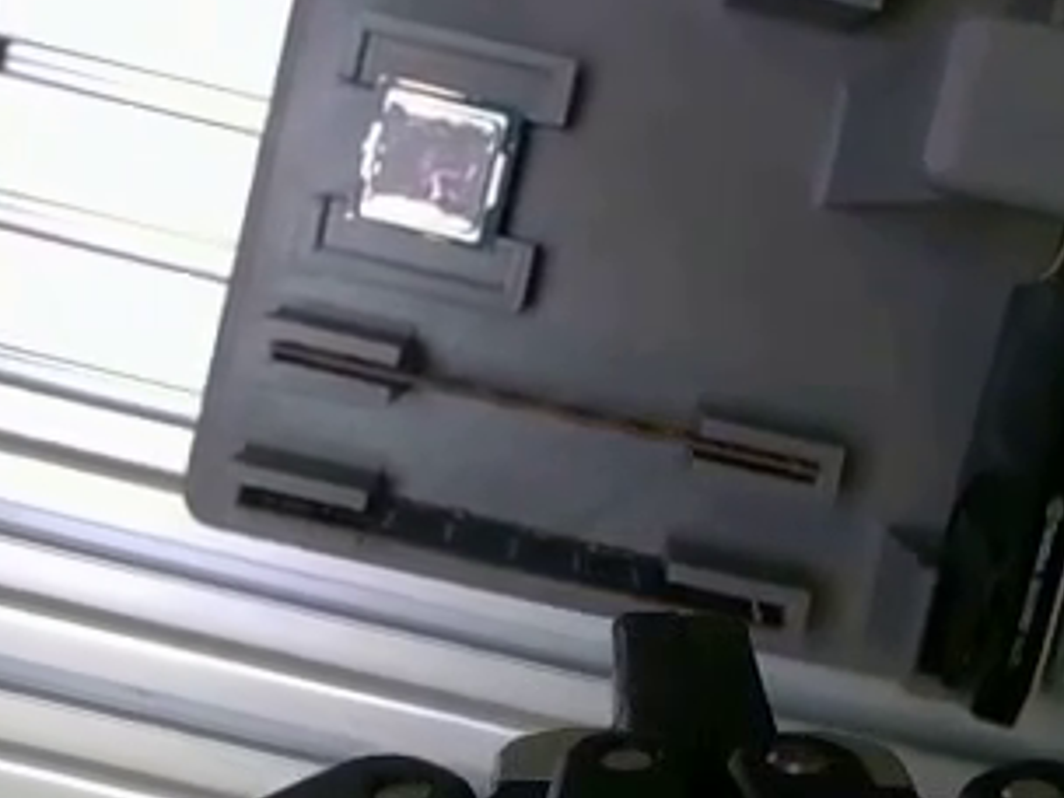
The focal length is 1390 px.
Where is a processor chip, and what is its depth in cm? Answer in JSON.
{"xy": [435, 148], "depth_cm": 33.9}
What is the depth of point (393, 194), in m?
0.339
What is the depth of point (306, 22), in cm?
35.0
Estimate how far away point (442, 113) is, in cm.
33.9
